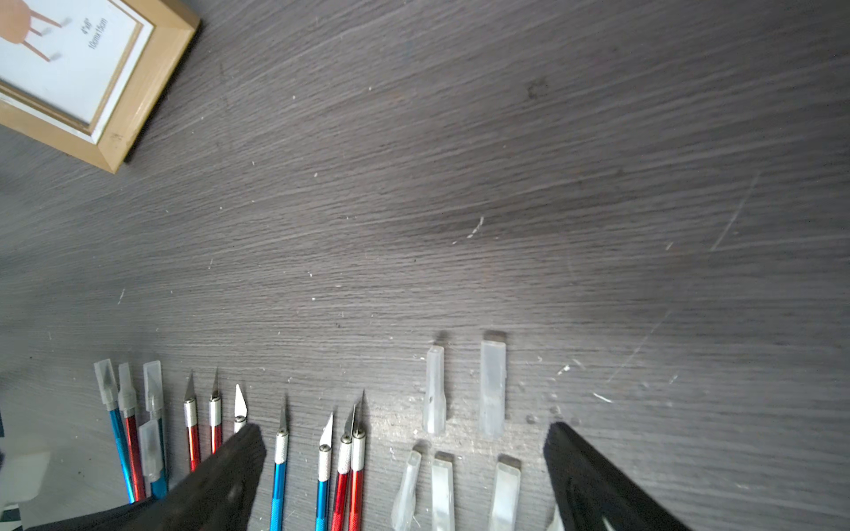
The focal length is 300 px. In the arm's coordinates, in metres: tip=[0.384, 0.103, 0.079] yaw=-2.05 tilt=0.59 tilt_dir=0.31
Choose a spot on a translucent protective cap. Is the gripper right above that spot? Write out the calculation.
Translucent protective cap: pixel (435, 395)
Where the gripper would land: (468, 364)
Gap right in the image ≈ -0.016 m
Gap up in the image ≈ -0.016 m
Image right, in the arm's axes = (cos(yaw), sin(yaw)) = (cos(-2.05), sin(-2.05)) = (-0.461, -0.887)
Image up, in the arm's axes = (-sin(yaw), cos(yaw)) = (0.887, -0.461)
Move = gap right · image right + gap up · image up = -0.016 · (-0.461, -0.887) + (-0.016) · (0.887, -0.461) = (-0.007, 0.022) m
New position = tip + move = (0.384, 0.103) + (-0.007, 0.022) = (0.377, 0.125) m
Distance to move = √((-0.007)² + 0.022²) = 0.023 m
Lined up (within 0.02 m)? 0.023 ≥ 0.02, so no
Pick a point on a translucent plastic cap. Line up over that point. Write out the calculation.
Translucent plastic cap: pixel (148, 430)
Where the gripper would land: (468, 364)
Gap right in the image ≈ -0.295 m
Gap up in the image ≈ -0.103 m
Image right, in the arm's axes = (cos(yaw), sin(yaw)) = (cos(-2.05), sin(-2.05)) = (-0.461, -0.887)
Image up, in the arm's axes = (-sin(yaw), cos(yaw)) = (0.887, -0.461)
Move = gap right · image right + gap up · image up = -0.295 · (-0.461, -0.887) + (-0.103) · (0.887, -0.461) = (0.045, 0.309) m
New position = tip + move = (0.384, 0.103) + (0.045, 0.309) = (0.429, 0.412) m
Distance to move = √(0.045² + 0.309²) = 0.312 m
Lined up before the move (within 0.02 m)? 0.312 ≥ 0.02, so no
